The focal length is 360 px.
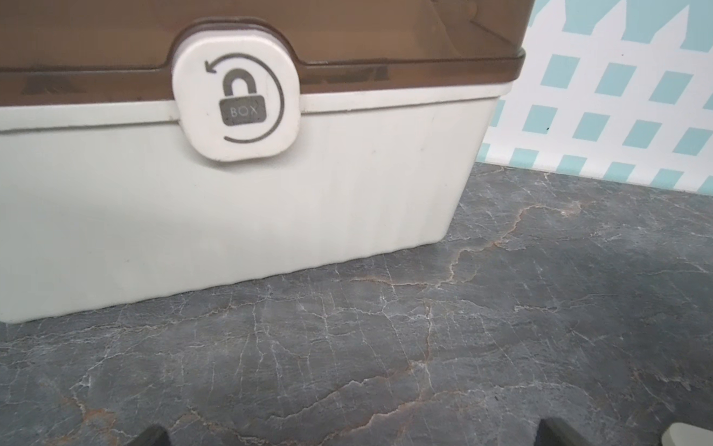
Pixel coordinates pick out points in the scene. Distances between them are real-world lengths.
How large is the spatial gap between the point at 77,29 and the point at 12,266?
0.126 m

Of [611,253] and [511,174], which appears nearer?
[611,253]

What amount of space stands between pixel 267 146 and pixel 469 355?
0.575 feet

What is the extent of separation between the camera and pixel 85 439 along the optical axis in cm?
17.5

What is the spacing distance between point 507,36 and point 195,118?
0.160 m

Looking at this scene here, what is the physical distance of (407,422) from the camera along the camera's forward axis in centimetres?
19.9

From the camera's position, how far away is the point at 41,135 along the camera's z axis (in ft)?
0.481

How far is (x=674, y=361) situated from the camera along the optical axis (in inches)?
9.81

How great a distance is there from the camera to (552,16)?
1.221ft

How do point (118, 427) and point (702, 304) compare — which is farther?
point (702, 304)

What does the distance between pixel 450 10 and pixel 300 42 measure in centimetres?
7.4

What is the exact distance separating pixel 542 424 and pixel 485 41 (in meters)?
0.169

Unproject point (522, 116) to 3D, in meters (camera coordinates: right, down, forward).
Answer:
(0.192, -0.114, 0.430)

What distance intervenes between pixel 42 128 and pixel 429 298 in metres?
0.233

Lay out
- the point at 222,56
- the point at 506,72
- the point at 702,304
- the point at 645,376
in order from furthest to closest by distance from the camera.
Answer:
the point at 702,304 > the point at 645,376 > the point at 506,72 > the point at 222,56

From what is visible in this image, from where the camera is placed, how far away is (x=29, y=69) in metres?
0.133

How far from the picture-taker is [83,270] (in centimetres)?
19.9

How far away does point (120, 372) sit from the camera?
0.201 metres

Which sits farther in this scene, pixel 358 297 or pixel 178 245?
pixel 358 297

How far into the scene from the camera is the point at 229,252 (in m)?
0.225

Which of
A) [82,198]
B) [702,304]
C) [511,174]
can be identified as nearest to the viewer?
[82,198]

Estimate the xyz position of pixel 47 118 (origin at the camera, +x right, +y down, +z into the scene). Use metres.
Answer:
(-0.121, -0.038, 0.142)

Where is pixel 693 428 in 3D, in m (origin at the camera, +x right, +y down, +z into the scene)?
(0.194, 0.112, 0.206)
